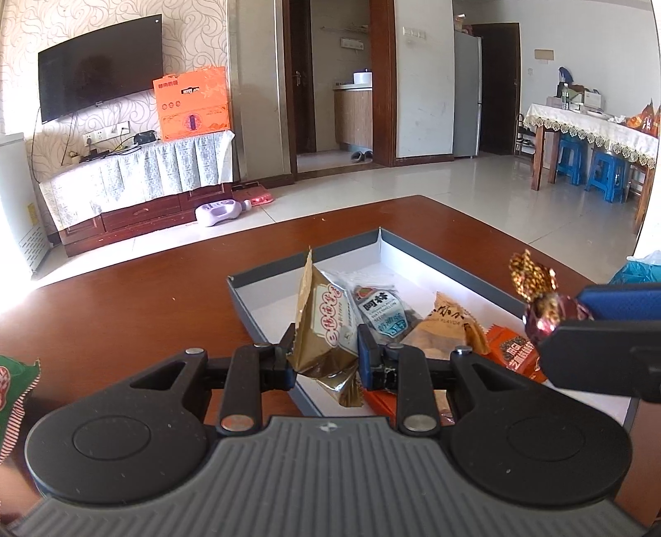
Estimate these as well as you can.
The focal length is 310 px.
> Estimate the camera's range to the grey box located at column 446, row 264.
26.2 cm
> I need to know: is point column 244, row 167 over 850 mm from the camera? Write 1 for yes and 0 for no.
1
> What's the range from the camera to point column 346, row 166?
276.7 cm
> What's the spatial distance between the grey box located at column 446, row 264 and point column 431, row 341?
10.6 cm
